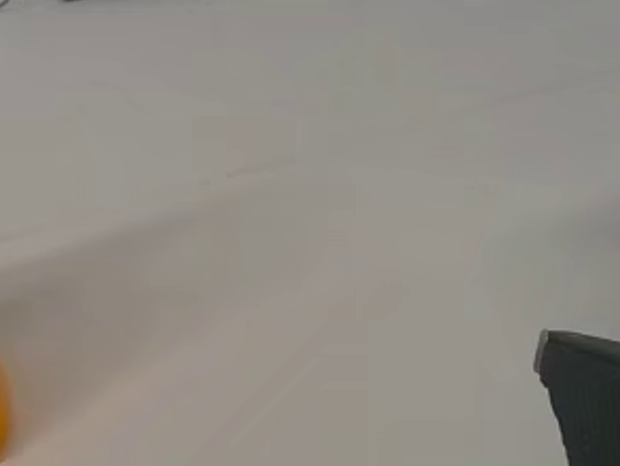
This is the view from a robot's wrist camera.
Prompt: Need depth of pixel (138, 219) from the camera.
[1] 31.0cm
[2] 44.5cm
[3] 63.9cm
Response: 1

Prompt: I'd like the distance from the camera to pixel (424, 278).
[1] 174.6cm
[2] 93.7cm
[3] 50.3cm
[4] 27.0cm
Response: 4

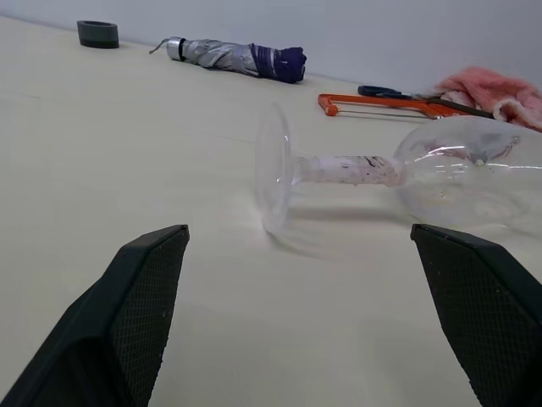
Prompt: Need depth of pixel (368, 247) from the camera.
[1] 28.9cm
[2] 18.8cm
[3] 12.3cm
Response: 2

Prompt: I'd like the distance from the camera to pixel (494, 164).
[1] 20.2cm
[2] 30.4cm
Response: 1

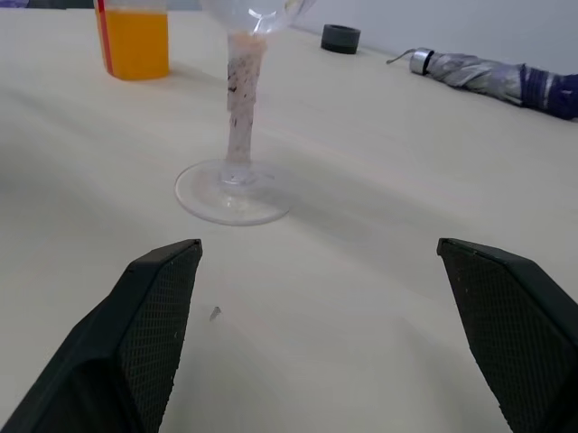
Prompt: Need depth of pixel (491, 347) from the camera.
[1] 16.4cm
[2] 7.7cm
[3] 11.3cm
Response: 2

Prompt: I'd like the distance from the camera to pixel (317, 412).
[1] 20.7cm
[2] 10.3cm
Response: 2

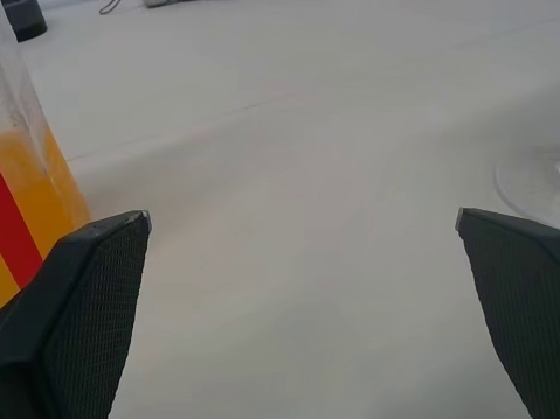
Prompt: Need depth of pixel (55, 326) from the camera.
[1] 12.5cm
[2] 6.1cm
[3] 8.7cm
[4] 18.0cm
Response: 2

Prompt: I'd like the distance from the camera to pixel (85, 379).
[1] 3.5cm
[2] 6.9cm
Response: 2

